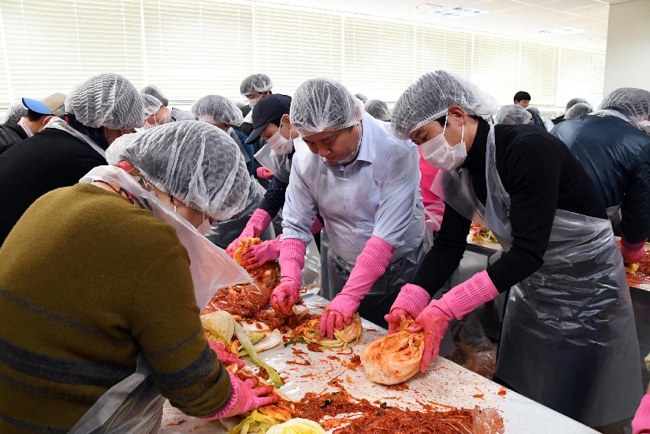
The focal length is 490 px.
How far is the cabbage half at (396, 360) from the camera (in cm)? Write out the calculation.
Endpoints: (360, 357), (422, 357)
True size: about 23.3 cm
Size in pixels = 422 - 360 = 62 px
Depth = focal length * true size / size in pixels = 490 * 23.3 / 62 = 184.1 cm
